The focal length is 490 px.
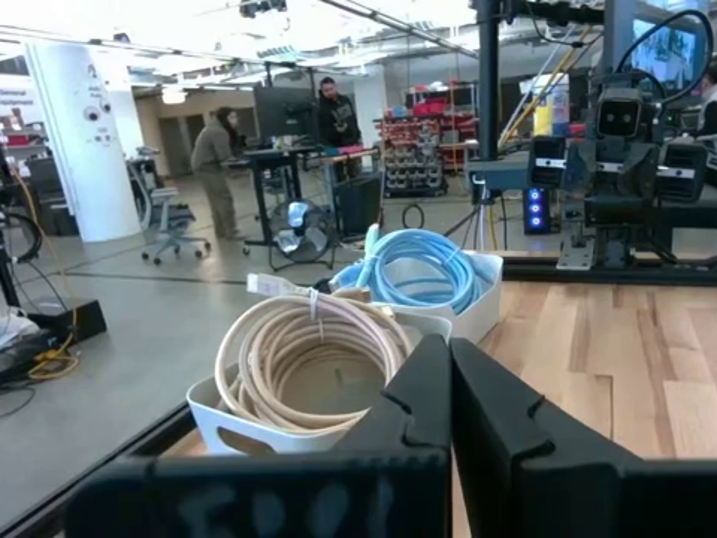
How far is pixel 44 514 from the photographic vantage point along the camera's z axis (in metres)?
0.375

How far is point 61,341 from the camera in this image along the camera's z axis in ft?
9.353

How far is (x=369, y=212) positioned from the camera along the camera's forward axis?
3825 mm

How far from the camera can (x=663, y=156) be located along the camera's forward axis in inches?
20.26

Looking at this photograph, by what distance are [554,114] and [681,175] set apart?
80.2cm

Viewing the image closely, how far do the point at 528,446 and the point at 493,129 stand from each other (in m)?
1.149

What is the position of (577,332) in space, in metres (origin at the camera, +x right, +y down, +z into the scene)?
(0.253, 0.073, 0.533)

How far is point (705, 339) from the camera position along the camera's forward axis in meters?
0.476

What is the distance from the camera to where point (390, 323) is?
43.3 centimetres

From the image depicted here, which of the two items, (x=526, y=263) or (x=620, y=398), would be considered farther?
(x=526, y=263)

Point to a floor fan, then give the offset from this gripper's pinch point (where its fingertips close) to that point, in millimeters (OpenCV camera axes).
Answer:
[302, 233], offset (-410, -272, 3439)

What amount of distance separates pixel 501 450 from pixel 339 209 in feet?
11.703

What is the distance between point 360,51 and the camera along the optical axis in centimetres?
465.4

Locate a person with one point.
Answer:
(211, 157)

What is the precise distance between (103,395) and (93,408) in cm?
10.1

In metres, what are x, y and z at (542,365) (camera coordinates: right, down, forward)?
(0.193, 0.100, 0.486)

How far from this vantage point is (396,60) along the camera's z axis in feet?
15.280

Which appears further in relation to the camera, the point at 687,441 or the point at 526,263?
the point at 526,263

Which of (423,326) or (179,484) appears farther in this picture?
(423,326)
